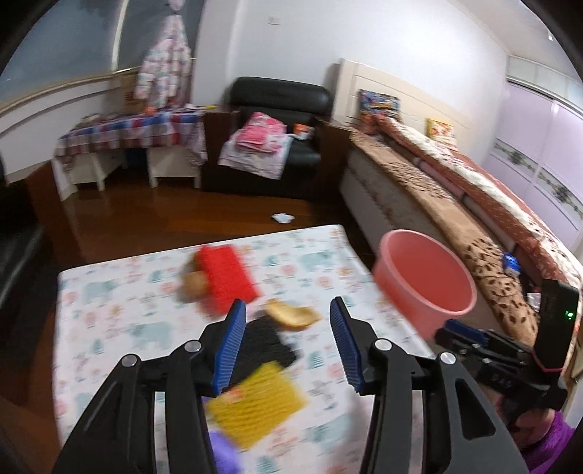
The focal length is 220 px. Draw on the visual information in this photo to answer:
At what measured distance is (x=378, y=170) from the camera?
1.015 m

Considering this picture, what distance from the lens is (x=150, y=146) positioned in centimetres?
114.8

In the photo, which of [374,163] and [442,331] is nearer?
[442,331]

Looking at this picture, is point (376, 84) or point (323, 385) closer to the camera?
point (323, 385)

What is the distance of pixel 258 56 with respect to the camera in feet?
4.489

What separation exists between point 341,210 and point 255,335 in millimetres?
1361

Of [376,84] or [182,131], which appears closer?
[182,131]

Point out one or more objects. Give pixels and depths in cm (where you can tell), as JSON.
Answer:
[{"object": "black foam net", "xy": [267, 345]}, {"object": "fruit peel", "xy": [293, 313], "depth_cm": 28.1}]

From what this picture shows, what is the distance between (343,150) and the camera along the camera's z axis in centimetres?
129.6

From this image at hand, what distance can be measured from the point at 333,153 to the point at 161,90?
129.1 cm

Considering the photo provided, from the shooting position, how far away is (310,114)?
5.121 feet

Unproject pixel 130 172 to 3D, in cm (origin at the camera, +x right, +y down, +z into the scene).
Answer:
(-141.2, -66.6, 154.8)

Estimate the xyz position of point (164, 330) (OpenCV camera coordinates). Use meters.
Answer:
(-0.155, 0.102, 0.233)

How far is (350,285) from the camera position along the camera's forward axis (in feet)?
1.136

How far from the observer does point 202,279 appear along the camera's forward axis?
0.267m

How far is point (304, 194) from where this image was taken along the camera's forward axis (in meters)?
1.468

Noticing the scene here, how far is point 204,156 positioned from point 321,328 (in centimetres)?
129.7

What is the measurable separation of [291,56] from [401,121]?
109.6 centimetres
